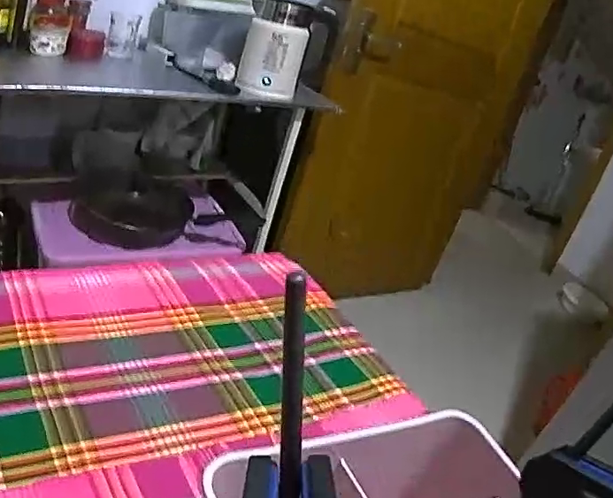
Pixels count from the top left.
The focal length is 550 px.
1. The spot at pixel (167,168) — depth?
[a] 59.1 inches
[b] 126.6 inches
a
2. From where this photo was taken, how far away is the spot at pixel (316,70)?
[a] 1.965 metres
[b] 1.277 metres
b
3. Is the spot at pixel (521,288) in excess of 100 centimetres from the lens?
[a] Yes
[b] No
a
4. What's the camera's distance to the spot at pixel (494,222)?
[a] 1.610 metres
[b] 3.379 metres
b
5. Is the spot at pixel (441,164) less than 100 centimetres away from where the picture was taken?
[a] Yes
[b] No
b
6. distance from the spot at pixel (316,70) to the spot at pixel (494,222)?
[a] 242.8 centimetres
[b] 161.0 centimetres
a
